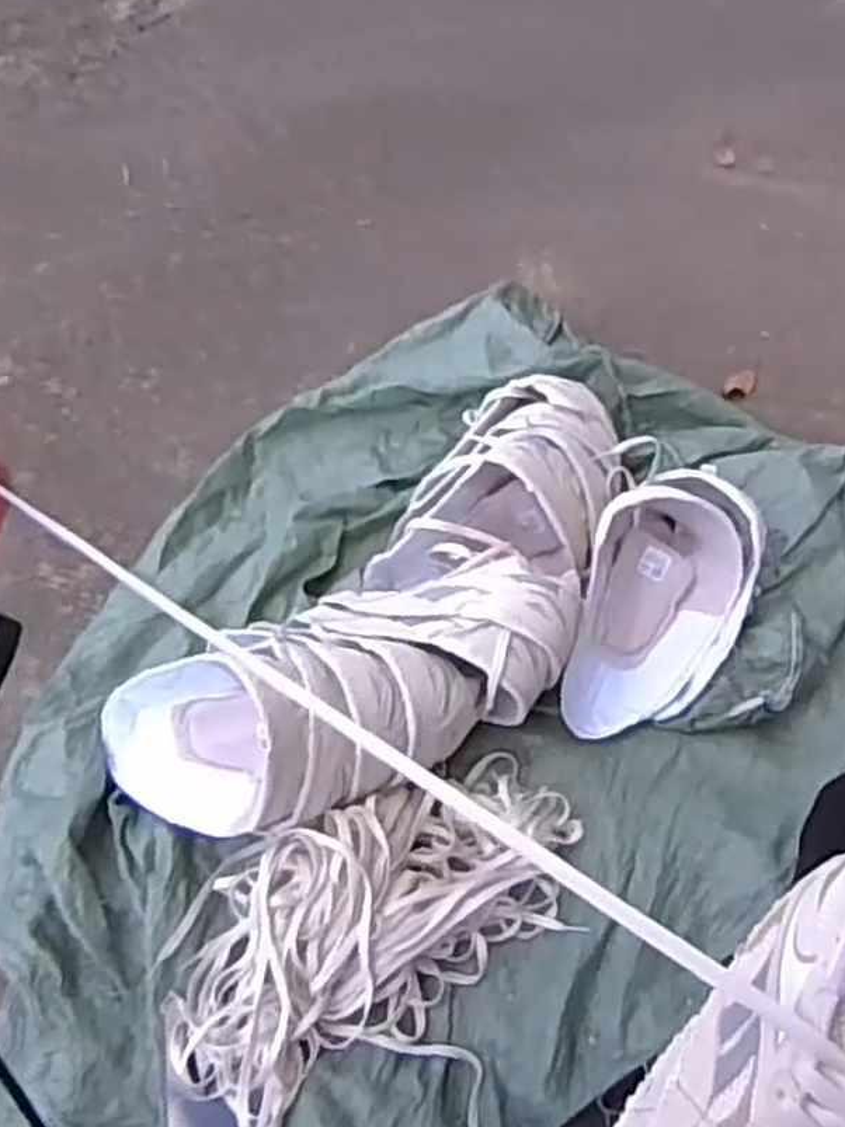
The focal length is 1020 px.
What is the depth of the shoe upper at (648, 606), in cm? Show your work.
Edges: (678, 468), (613, 738)
True size ≈ 24.8 cm
Size in pixels = sqrt((678 - 613)^2 + (738 - 468)^2) = 278 px
Depth = focal length * true size / size in pixels = 1020 * 24.8 / 278 = 91.0 cm
